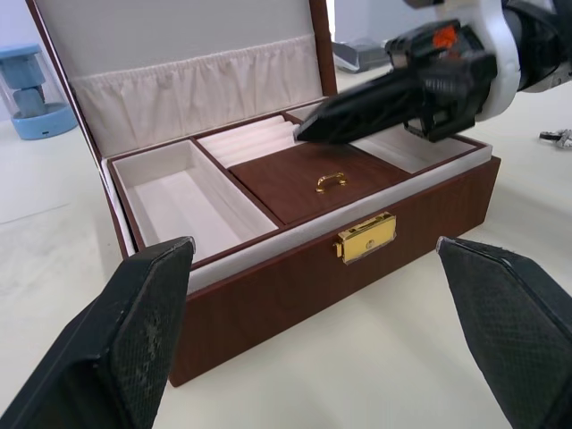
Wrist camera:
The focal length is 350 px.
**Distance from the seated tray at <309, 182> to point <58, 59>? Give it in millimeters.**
205

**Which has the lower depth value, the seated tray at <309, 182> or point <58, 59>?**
seated tray at <309, 182>

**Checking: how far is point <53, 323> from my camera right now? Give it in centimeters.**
20.9

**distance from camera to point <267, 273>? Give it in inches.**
6.4

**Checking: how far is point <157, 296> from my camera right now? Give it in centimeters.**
7.3

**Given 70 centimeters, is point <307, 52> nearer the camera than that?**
Yes.

